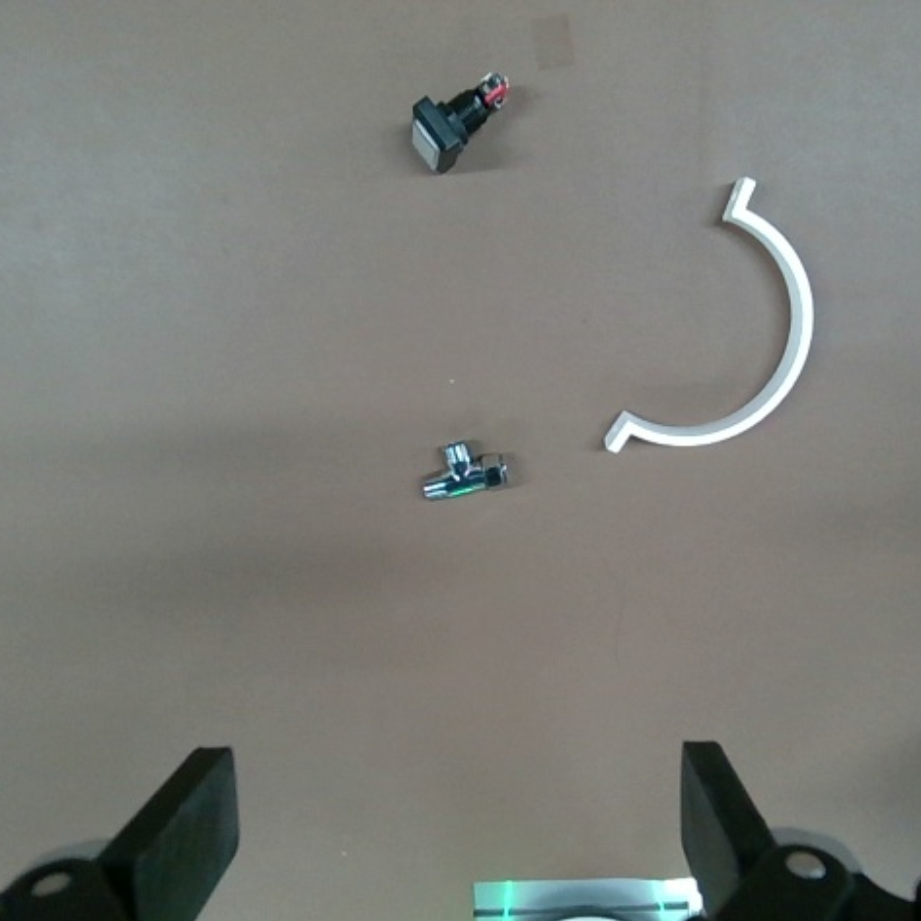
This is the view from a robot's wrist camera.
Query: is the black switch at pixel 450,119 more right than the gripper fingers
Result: No
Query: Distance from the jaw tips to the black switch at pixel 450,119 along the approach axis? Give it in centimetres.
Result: 30.4 cm
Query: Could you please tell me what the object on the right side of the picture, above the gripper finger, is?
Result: It is a white, C-shaped curved piece with short bent ends.
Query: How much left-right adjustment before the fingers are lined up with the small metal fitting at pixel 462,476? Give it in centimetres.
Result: Left: 2.4 cm
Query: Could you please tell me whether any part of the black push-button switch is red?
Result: Yes, there is some red at the end opposite its square button face.
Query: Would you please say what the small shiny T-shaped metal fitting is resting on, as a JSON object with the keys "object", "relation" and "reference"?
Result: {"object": "T-shaped metal fitting", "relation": "on", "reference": "flat brownish surface"}
